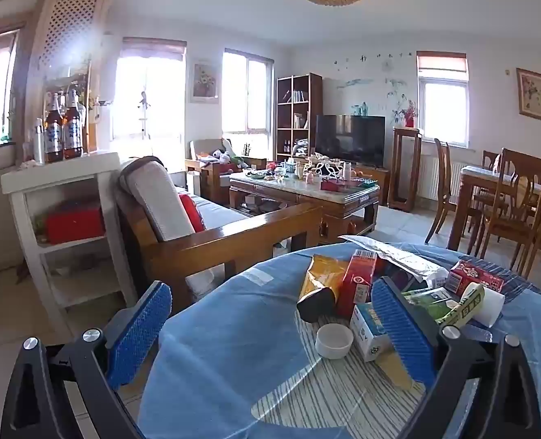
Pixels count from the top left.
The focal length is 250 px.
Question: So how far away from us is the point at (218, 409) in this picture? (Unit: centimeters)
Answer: 16.6 centimeters.

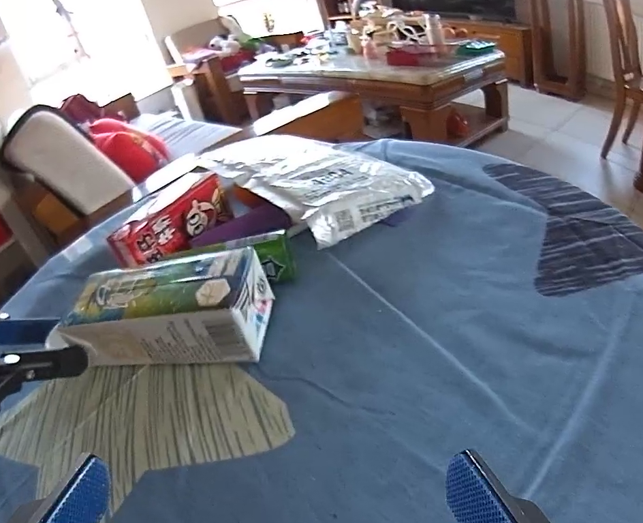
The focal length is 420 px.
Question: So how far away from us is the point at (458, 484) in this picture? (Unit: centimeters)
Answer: 9.6 centimeters.

